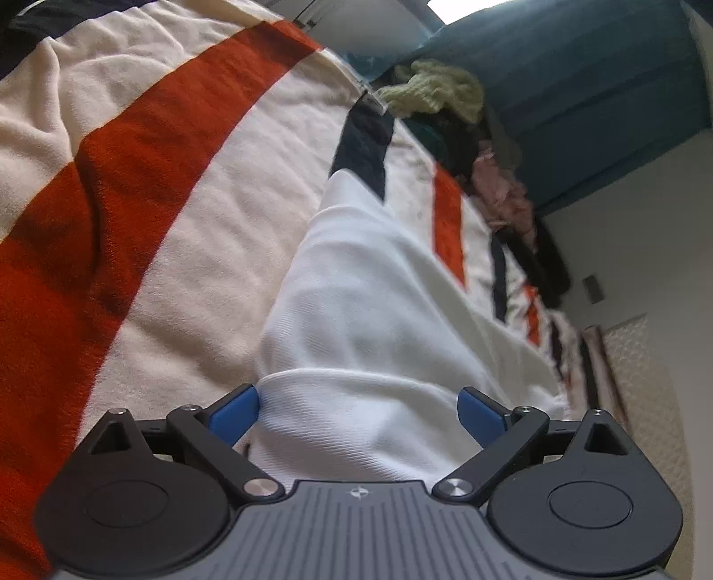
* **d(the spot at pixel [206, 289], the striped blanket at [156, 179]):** 0.3 ft.
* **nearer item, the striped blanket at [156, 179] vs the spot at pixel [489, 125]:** The striped blanket at [156, 179].
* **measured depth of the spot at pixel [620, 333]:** 4.4 ft.
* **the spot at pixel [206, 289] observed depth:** 0.6 ft.
